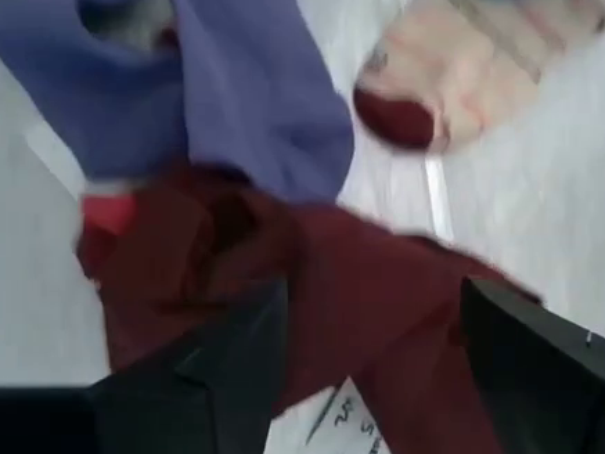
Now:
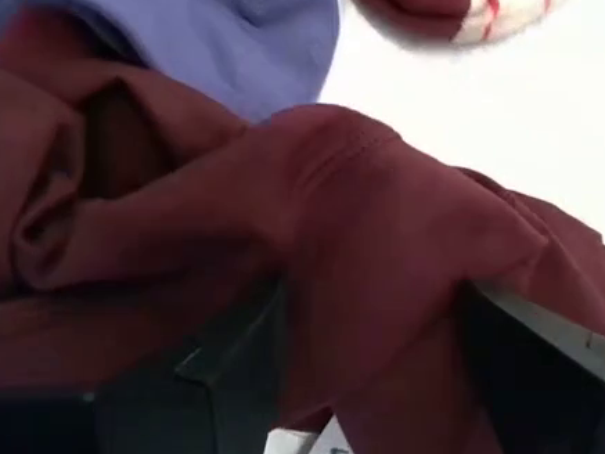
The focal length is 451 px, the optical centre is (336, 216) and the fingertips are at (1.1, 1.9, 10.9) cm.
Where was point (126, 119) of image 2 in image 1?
[234, 210]
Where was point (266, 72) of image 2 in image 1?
[311, 176]
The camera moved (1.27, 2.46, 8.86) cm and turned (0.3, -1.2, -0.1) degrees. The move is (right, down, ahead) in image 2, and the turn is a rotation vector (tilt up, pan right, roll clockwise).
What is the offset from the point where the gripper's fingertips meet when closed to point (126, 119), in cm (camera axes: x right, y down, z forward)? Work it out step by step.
Same point in image 1: (234, 210)
Lens distortion: small
Corrected for the turn = (234, 210) rotated by (-0.3, 1.2, 0.1) degrees = (244, 212)
Disparity in x = 244 − 126 = 118 px
Pixels from centre = 244 − 336 = -92 px
Depth = (focal length × move right − pixels from centre × move ahead) ÷ disparity = (451 × 1.27 − (-92) × 8.86) ÷ 118 = (572.77 − (-815.12)) ÷ 118 = 1387.89 ÷ 118 = 11.8 cm
Right of the camera = (x − centre x) × depth ÷ focal length = (126 − 336) × 11.8 ÷ 451 = -5.5 cm
Down from the camera = (y − centre y) × depth ÷ focal length = (119 − 216) × 11.8 ÷ 451 = -2.5 cm
From the fingertips = (right, down, depth) − fingertips = (-5.5, -2.5, 11.8) − (1.1, 1.9, 10.9) = (-6.6, -4.4, 0.9) cm
Would the fingertips close on that exact spot? no
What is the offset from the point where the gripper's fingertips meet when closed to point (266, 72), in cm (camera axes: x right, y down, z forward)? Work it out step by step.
Same point in image 1: (311, 176)
Lens distortion: small
Corrected for the turn = (311, 176) rotated by (-0.3, 1.2, 0.1) degrees = (321, 178)
Disparity in y = 178 − 72 = 106 px
Pixels from centre = 178 − 216 = -38 px
Depth = (focal length × move down − pixels from centre × move ahead) ÷ disparity = (451 × 2.46 − (-38) × 8.86) ÷ 106 = (1109.46 − (-336.68)) ÷ 106 = 1446.14 ÷ 106 = 13.6 cm
Right of the camera = (x − centre x) × depth ÷ focal length = (266 − 336) × 13.6 ÷ 451 = -2.1 cm
Down from the camera = (y − centre y) × depth ÷ focal length = (72 − 216) × 13.6 ÷ 451 = -4.3 cm
From the fingertips = (right, down, depth) − fingertips = (-2.1, -4.3, 13.6) − (1.1, 1.9, 10.9) = (-3.2, -6.2, 2.7) cm
Would the fingertips close on that exact spot? no
